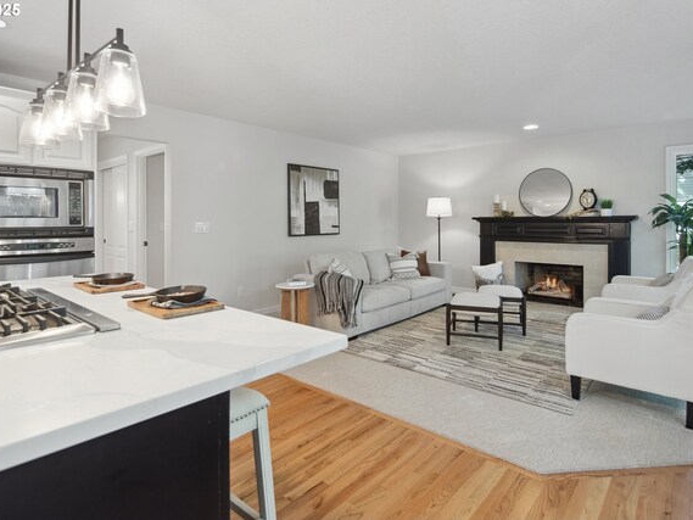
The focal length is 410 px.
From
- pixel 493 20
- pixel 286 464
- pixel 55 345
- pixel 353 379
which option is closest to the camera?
pixel 55 345

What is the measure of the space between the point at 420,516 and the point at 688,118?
544cm

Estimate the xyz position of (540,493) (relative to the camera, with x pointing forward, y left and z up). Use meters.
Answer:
(1.78, -0.85, -1.02)

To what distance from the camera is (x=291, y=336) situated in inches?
45.6

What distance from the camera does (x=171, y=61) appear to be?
3047 millimetres

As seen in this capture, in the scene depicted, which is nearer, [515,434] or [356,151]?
[515,434]

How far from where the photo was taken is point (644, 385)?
7.84 feet

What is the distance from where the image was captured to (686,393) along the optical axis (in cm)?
227

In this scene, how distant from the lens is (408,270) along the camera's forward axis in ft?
17.5

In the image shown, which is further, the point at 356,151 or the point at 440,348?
the point at 356,151

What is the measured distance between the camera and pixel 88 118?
1512 millimetres

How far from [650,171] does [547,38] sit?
3385 mm

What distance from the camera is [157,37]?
266 centimetres

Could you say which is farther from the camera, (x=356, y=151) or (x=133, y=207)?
(x=356, y=151)

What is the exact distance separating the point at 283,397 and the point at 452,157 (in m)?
5.09

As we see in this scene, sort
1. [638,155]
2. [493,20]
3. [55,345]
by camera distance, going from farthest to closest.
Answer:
[638,155]
[493,20]
[55,345]

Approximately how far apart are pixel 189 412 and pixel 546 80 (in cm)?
370

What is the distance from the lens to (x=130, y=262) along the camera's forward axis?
541 cm

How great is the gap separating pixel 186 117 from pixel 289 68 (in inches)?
67.5

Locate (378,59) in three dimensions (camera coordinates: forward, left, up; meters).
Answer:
(2.99, -0.23, 1.46)

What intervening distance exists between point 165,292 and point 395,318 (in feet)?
10.8

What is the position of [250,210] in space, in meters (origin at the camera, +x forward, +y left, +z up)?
(5.01, 1.16, 0.60)

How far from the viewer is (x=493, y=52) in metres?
2.86
